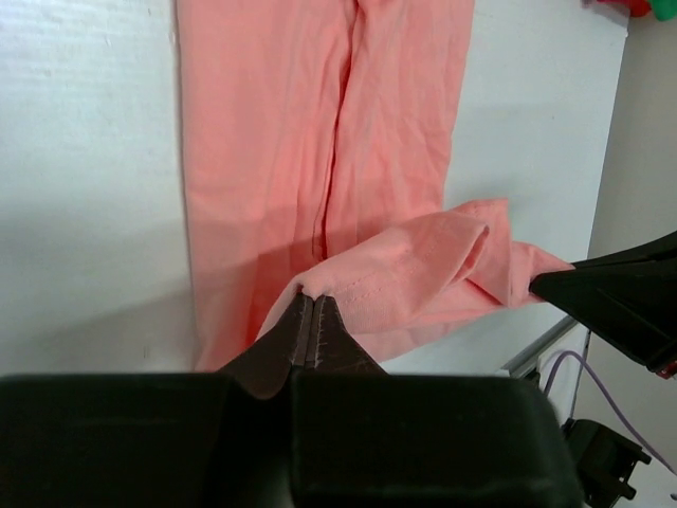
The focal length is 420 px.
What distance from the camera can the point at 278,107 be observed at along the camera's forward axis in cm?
23.1

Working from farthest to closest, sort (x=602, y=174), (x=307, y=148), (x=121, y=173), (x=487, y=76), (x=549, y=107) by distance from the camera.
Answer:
(x=602, y=174) > (x=549, y=107) > (x=487, y=76) > (x=307, y=148) > (x=121, y=173)

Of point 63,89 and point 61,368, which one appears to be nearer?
point 63,89

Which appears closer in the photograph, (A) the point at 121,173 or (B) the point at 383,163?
(A) the point at 121,173

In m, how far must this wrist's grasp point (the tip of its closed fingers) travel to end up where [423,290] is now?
0.083

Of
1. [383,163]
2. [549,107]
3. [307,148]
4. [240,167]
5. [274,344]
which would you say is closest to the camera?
[274,344]

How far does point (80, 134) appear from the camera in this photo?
0.565 feet

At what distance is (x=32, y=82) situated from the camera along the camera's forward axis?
15.8cm

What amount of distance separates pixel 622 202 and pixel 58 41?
0.702 metres

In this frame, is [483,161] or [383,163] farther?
[483,161]

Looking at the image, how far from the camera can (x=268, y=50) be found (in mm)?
218

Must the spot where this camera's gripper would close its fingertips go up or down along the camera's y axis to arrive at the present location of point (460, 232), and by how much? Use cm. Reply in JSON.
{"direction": "up", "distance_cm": 3.0}

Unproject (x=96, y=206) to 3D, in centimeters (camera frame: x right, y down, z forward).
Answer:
(-10.3, -2.3, 18.2)

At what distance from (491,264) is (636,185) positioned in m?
0.484

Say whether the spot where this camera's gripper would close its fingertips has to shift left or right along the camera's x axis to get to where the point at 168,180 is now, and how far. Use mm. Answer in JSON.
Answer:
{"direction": "left", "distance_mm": 73}

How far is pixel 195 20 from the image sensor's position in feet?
0.627

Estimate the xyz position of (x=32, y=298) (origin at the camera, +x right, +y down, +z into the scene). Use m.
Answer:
(-0.127, 0.017, 0.174)

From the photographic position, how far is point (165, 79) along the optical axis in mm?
189

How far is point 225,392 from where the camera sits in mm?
40

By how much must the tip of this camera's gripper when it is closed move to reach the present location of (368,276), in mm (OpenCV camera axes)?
(24, -8, 50)

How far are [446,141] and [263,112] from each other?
0.168 m

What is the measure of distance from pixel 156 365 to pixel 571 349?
0.709m

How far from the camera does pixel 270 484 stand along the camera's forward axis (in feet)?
0.212

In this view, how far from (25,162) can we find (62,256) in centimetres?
4.1

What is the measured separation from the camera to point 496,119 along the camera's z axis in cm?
38.2

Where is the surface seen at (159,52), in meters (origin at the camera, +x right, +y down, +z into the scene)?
(-0.077, -0.092, 0.184)

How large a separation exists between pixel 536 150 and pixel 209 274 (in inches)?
15.32
